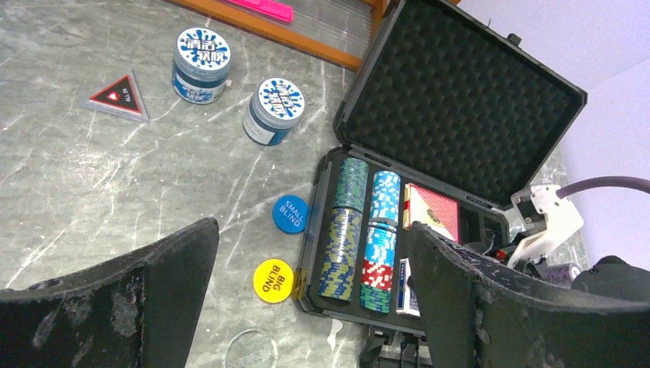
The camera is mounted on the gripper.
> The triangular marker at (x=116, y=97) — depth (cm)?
The triangular marker at (x=116, y=97) is at a depth of 38 cm.
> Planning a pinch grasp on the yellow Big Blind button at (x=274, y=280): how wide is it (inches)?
The real-world width of the yellow Big Blind button at (x=274, y=280) is close to 2 in.
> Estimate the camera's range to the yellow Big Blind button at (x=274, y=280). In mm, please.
The yellow Big Blind button at (x=274, y=280) appears at a camera distance of 392 mm.
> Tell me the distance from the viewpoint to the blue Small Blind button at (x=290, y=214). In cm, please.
The distance from the camera to the blue Small Blind button at (x=290, y=214) is 43 cm.
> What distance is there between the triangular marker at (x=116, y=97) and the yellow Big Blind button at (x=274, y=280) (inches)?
distance from the triangular marker at (x=116, y=97) to the yellow Big Blind button at (x=274, y=280) is roughly 11 in
